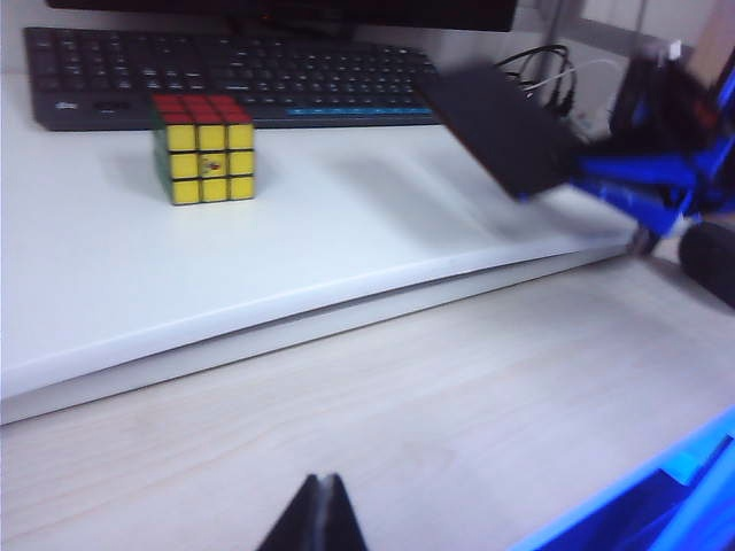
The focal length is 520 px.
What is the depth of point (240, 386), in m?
0.297
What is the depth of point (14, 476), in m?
0.237
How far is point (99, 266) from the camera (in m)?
0.294
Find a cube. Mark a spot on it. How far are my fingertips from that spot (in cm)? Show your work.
Where the fingertips would meet: pixel (326, 485), depth ≈ 9.5 cm
Cube: pixel (204, 134), depth ≈ 34.2 cm
Ahead = object depth − fingertip depth = 34.2 − 9.5 = 24.7 cm
Right of the fingertips ≈ -10.3 cm
Down from the fingertips ≈ -13.1 cm
Total distance = √(ahead² + right² + down²) = √(24.7² + (-10.3)² + (-13.1)²) = 29.8 cm
